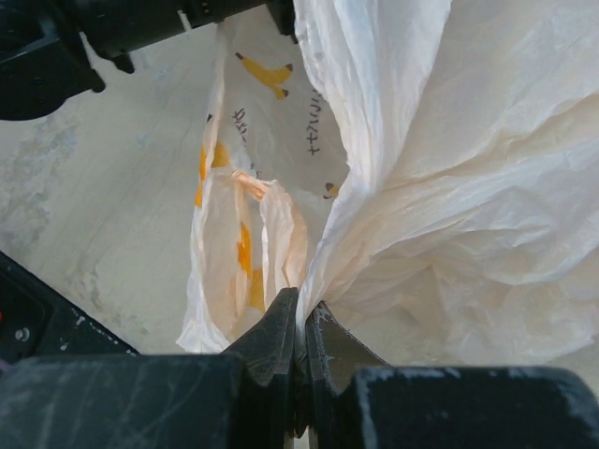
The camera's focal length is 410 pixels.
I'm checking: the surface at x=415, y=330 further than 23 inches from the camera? No
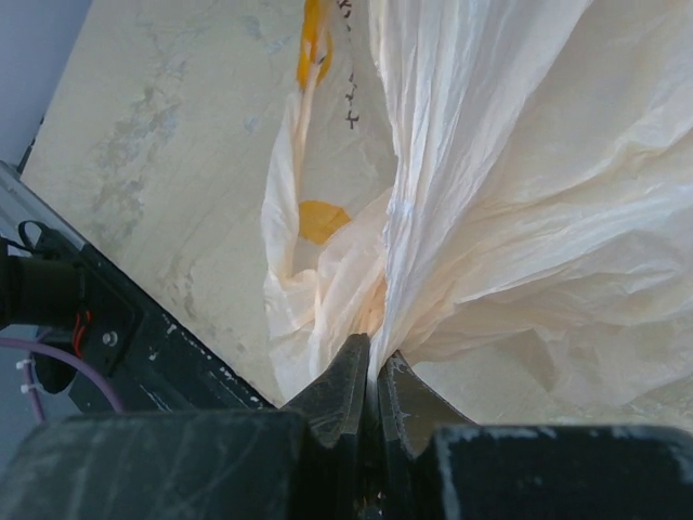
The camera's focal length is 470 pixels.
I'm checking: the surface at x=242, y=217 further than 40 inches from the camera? No
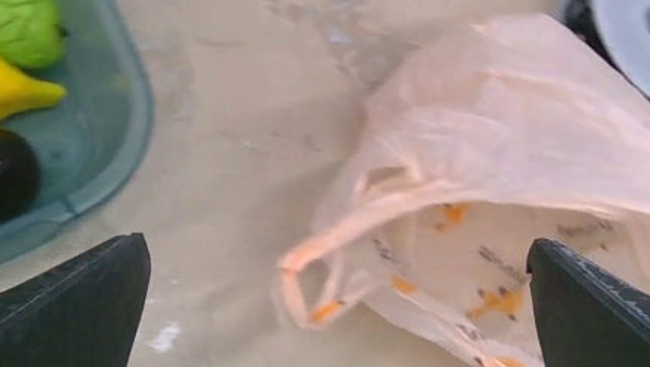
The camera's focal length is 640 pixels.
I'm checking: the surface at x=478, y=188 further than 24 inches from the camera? No
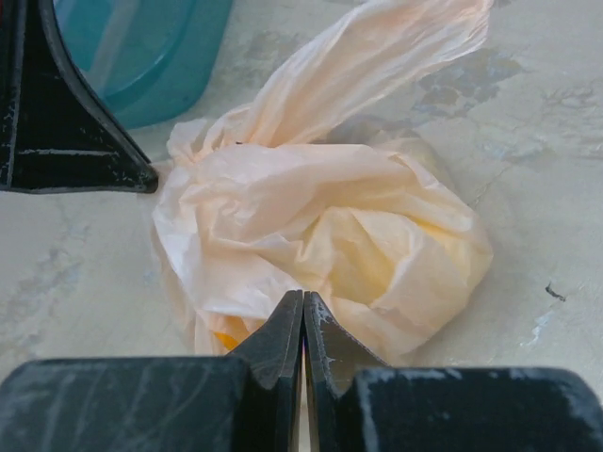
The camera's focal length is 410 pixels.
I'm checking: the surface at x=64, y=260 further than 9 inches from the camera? Yes
